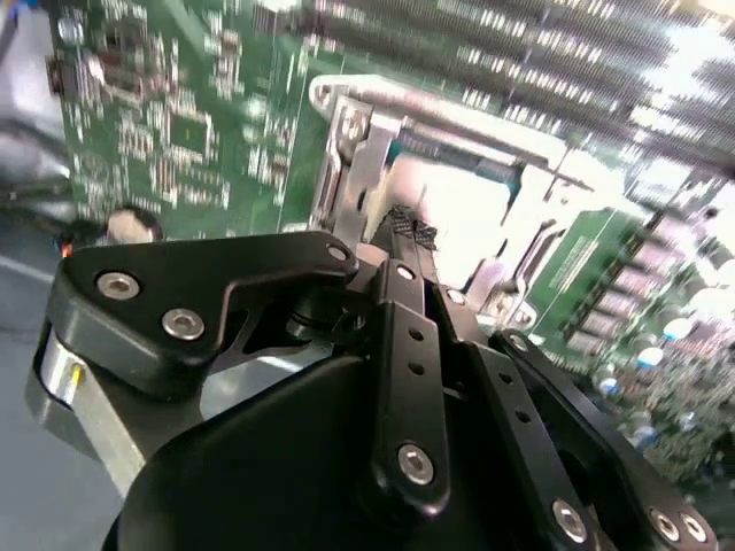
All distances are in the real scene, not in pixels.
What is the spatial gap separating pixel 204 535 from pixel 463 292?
0.422 ft

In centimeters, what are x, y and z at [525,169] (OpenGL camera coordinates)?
(4.8, 3.1, -13.8)

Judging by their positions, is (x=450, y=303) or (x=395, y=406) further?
(x=450, y=303)

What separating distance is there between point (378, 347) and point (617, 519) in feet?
0.172

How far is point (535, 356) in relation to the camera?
11.8cm

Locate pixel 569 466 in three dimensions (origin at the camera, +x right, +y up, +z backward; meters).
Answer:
(0.043, -0.041, -0.096)

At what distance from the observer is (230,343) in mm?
94

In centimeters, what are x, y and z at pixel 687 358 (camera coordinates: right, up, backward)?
(12.1, -3.2, -17.0)

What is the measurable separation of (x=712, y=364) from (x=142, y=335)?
7.63 inches

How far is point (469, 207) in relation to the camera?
0.147m

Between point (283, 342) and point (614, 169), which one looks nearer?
point (283, 342)

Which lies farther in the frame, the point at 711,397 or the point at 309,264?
the point at 711,397

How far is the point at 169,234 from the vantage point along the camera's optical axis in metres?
0.191

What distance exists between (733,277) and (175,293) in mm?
161

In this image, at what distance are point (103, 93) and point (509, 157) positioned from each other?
0.142m

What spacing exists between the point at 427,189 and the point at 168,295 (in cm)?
9.3

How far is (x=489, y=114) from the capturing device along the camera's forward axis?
0.443ft

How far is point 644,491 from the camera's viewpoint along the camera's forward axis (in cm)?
8.2

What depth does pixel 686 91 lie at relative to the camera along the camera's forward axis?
0.120m

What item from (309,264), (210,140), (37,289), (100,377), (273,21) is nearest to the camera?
(100,377)

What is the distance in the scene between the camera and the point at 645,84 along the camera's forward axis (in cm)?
12.2

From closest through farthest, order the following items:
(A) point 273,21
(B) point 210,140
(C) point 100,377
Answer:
(C) point 100,377
(A) point 273,21
(B) point 210,140

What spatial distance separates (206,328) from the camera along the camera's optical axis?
73 mm
